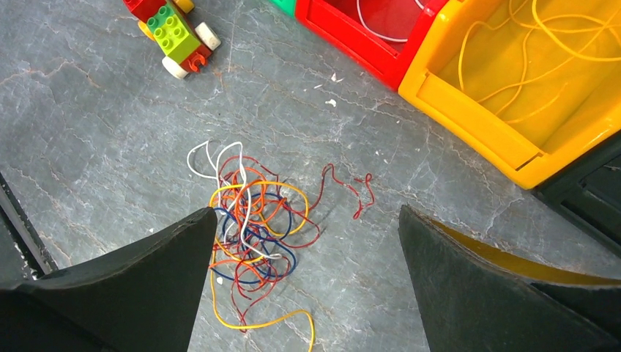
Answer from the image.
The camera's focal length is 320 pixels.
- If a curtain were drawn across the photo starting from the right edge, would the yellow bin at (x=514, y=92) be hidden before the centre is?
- Yes
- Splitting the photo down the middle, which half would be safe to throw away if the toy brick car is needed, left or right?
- Right
